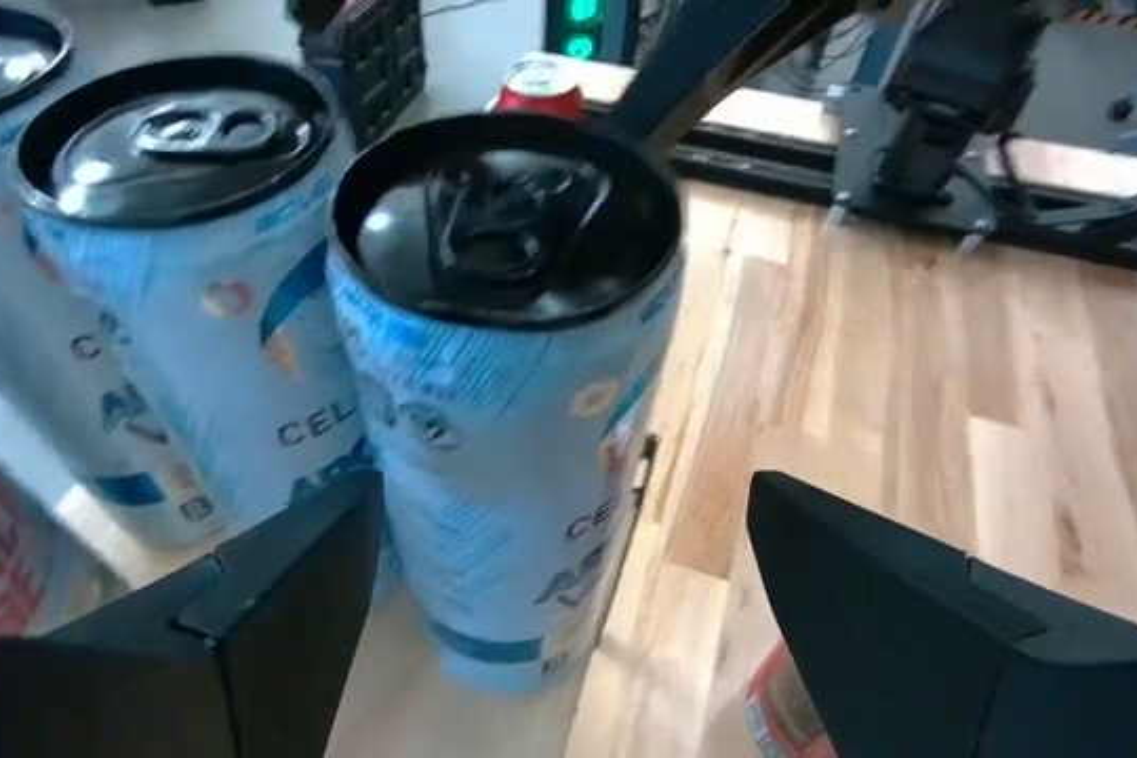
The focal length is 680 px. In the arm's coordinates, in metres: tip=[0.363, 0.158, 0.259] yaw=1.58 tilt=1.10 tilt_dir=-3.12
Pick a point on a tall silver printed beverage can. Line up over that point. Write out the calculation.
Tall silver printed beverage can: at (504, 253)
Going straight down, the gripper lands at: (574, 504)
Offset right in the image ≈ -0.011 m
Offset up in the image ≈ 0.019 m
Image right, in the arm's axes = (cos(yaw), sin(yaw)) = (cos(1.58), sin(1.58)) = (-0.009, 1.000)
Image up, in the arm's axes = (-sin(yaw), cos(yaw)) = (-1.000, -0.009)
Move = offset right * image right + offset up * image up = -0.011 * (-0.009, 1.000) + 0.019 * (-1.000, -0.009) = (-0.019, -0.011) m
New position = tip + move = (0.363, 0.158) + (-0.019, -0.011) = (0.344, 0.147) m
Distance to move = sqrt((-0.019)^2 + (-0.011)^2) = 0.022 m
Lined up before the move (within 0.02 m)? 0.022 >= 0.02, so no
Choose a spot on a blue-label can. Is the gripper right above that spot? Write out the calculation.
Blue-label can: at (182, 161)
Going straight down, the gripper lands at: (574, 504)
Offset right in the image ≈ -0.065 m
Offset up in the image ≈ 0.045 m
Image right, in the arm's axes = (cos(yaw), sin(yaw)) = (cos(1.58), sin(1.58)) = (-0.009, 1.000)
Image up, in the arm's axes = (-sin(yaw), cos(yaw)) = (-1.000, -0.009)
Move = offset right * image right + offset up * image up = -0.065 * (-0.009, 1.000) + 0.045 * (-1.000, -0.009) = (-0.044, -0.065) m
New position = tip + move = (0.363, 0.158) + (-0.044, -0.065) = (0.319, 0.093) m
Distance to move = sqrt((-0.044)^2 + (-0.065)^2) = 0.078 m
Lined up (within 0.02 m)? 0.078 >= 0.02, so no
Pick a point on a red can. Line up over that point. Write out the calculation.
Red can: at (542, 91)
Going straight down, the gripper lands at: (574, 504)
Offset right in the image ≈ 0.006 m (measured in the arm's xy plane; from this camera angle, the point appears left of the landing spot)
Offset up in the image ≈ 0.425 m
Image right, in the arm's axes = (cos(yaw), sin(yaw)) = (cos(1.58), sin(1.58)) = (-0.009, 1.000)
Image up, in the arm's axes = (-sin(yaw), cos(yaw)) = (-1.000, -0.009)
Move = offset right * image right + offset up * image up = 0.006 * (-0.009, 1.000) + 0.425 * (-1.000, -0.009) = (-0.425, 0.002) m
New position = tip + move = (0.363, 0.158) + (-0.425, 0.002) = (-0.062, 0.160) m
Distance to move = sqrt((-0.425)^2 + 0.002^2) = 0.425 m
Lined up before the move (within 0.02 m)? 0.425 >= 0.02, so no
